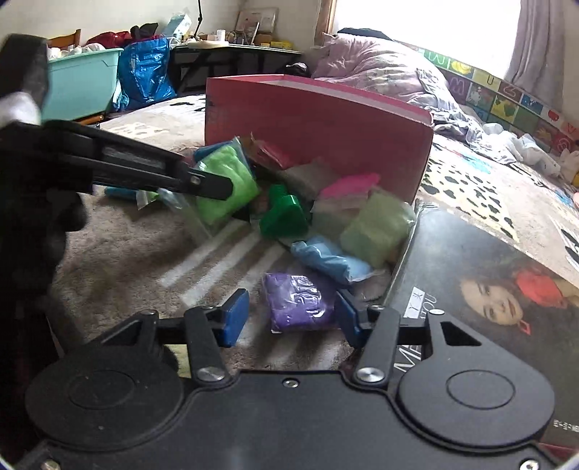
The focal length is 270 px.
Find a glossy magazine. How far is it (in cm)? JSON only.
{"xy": [489, 289], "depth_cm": 16.1}
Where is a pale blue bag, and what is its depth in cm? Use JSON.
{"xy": [330, 259], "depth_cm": 15.9}
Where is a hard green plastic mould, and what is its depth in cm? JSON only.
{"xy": [283, 216], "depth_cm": 21.2}
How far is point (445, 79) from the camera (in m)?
1.212
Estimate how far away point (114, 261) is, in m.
0.178
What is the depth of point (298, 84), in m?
0.436
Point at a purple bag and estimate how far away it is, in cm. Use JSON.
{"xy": [298, 301], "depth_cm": 13.5}
